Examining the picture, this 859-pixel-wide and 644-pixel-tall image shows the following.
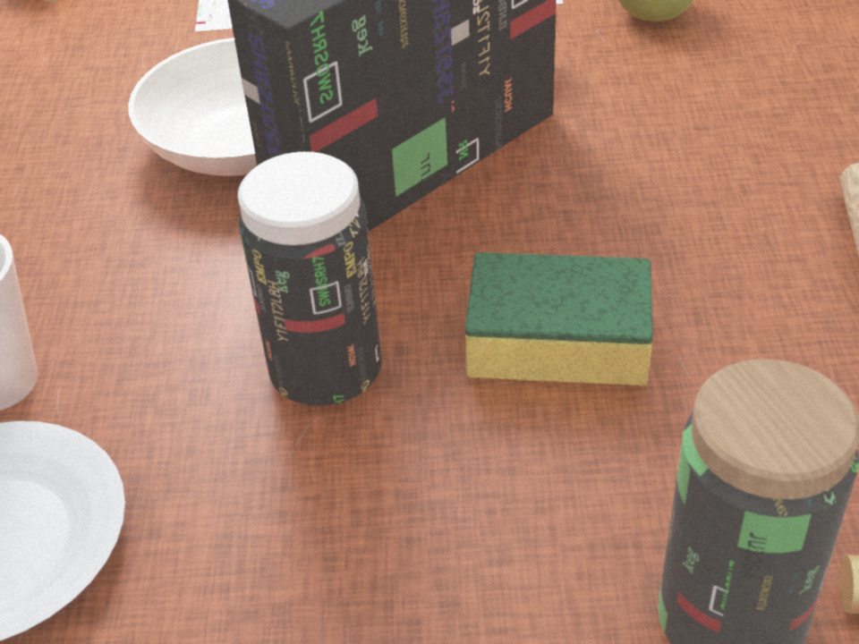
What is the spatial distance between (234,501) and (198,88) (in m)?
0.37

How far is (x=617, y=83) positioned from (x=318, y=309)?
37.7 cm

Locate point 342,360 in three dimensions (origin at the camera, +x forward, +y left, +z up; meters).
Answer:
(0.659, 0.047, -0.021)

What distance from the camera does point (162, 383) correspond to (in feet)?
2.31

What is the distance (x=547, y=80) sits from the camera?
851 mm

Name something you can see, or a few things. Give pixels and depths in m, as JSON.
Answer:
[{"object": "jar", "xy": [757, 504], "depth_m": 0.466}]

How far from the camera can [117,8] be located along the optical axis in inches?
40.06

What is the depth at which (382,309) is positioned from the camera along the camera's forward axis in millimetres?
741

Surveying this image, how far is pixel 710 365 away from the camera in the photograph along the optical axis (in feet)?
2.28

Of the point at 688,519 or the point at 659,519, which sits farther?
the point at 659,519

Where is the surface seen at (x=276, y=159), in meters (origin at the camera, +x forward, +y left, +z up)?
(0.630, 0.078, 0.083)

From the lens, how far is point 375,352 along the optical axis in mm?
681

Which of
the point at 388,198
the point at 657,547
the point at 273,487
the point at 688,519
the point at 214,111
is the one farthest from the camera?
the point at 214,111

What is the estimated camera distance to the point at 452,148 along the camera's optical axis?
2.666ft

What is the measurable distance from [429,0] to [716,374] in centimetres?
33.6

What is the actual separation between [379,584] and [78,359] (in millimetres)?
245

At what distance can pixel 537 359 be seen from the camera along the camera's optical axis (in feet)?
2.23

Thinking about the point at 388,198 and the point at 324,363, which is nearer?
the point at 324,363
